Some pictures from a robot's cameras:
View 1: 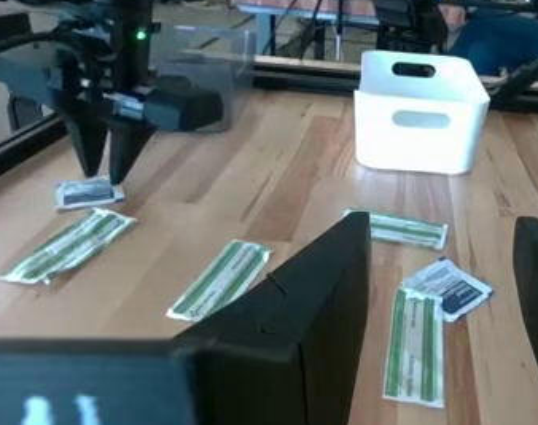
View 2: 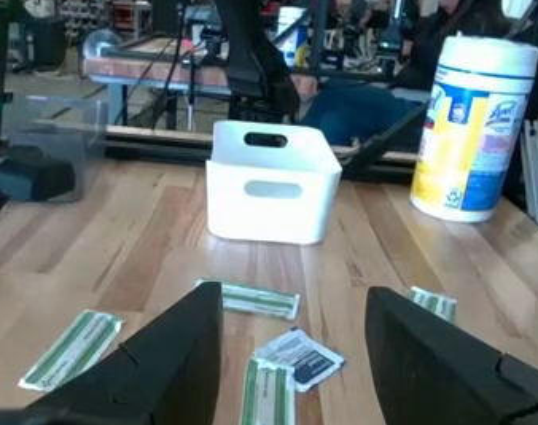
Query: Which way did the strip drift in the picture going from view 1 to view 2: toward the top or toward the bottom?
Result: Toward the bottom.
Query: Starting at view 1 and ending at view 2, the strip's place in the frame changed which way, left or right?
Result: Left.
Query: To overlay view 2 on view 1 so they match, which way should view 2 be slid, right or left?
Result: Right.
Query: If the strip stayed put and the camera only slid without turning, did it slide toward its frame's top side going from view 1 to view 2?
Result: Yes.
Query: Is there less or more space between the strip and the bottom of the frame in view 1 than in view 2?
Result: More.
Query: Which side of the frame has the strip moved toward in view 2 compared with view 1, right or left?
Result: Left.
